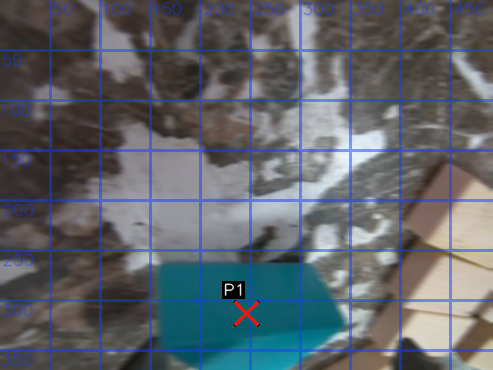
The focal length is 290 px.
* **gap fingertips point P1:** 21 millimetres
